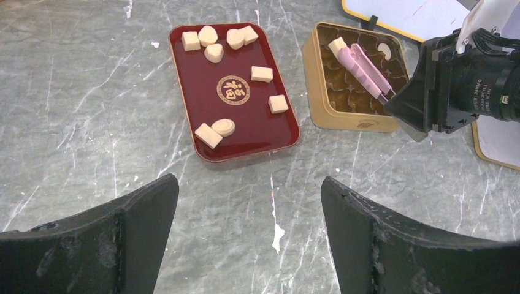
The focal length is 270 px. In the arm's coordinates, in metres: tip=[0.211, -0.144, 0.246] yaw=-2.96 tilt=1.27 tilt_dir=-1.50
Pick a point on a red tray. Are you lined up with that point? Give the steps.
Red tray: at (266, 133)
Spot straight below the gripper: (198, 220)
Offset right in the image ≈ 0.094 m
Offset up in the image ≈ 0.139 m
Image right, in the arm's axes = (cos(yaw), sin(yaw)) = (cos(-2.96), sin(-2.96)) = (-0.984, -0.181)
Image up, in the arm's axes = (-sin(yaw), cos(yaw)) = (0.181, -0.984)
Move = offset right × image right + offset up × image up = 0.094 × (-0.984, -0.181) + 0.139 × (0.181, -0.984) = (-0.067, -0.154) m
Target = tip + move = (0.211, -0.144) + (-0.067, -0.154) = (0.144, -0.298) m
Distance to move = √((-0.067)² + (-0.154)²) = 0.168 m
Lined up (within 0.02 m)? 0.168 ≥ 0.02, so no
